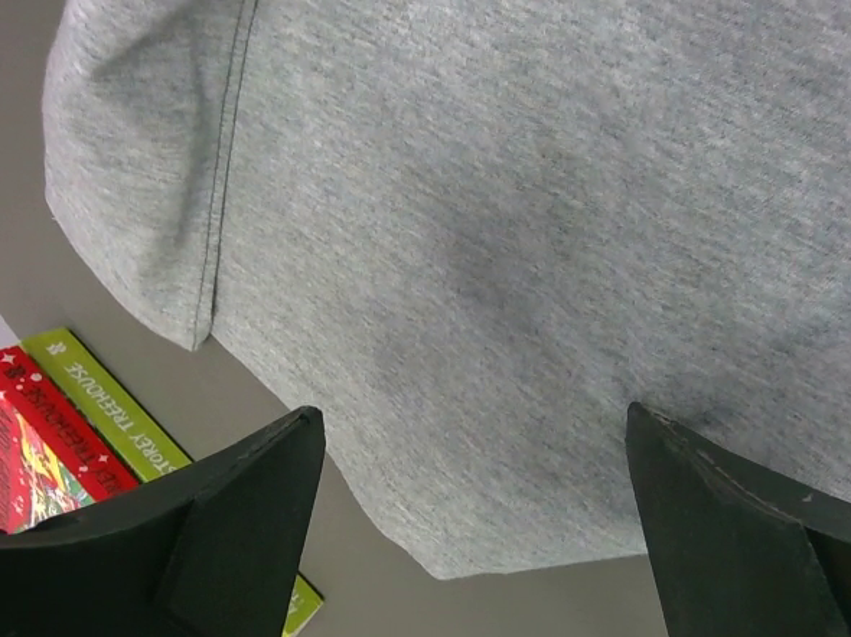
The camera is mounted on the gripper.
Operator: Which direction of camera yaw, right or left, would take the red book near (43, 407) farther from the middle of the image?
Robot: right
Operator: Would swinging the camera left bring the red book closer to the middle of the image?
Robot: yes
